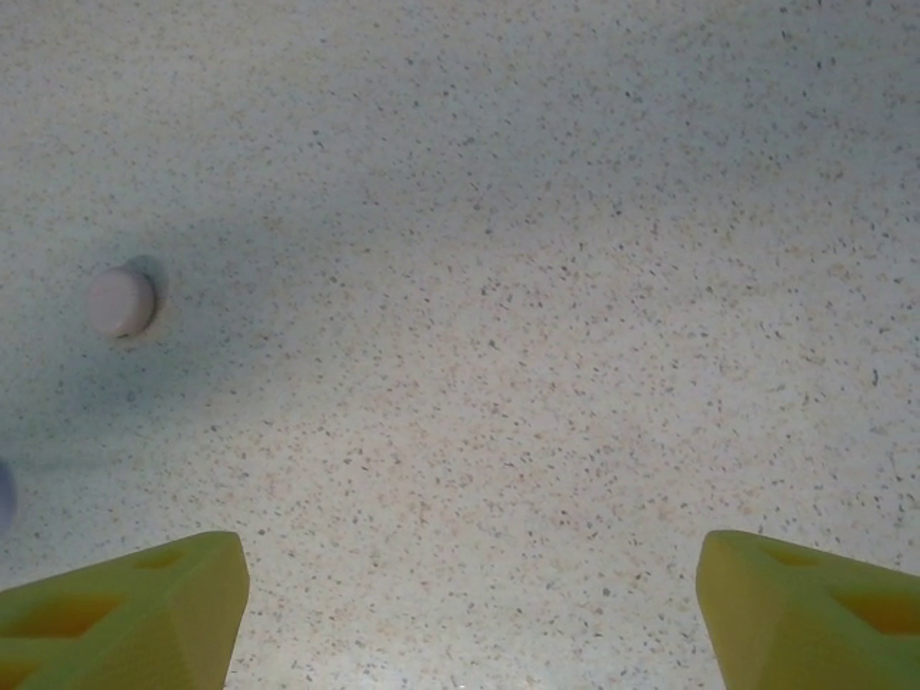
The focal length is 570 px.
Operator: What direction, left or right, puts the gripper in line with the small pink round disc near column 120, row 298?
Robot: left
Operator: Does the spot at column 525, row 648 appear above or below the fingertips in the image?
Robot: below
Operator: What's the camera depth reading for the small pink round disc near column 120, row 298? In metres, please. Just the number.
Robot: 0.374
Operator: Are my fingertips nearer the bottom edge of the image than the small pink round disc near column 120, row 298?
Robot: yes
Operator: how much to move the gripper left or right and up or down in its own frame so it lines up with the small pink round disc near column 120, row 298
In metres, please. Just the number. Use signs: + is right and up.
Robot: (-0.232, -0.062)
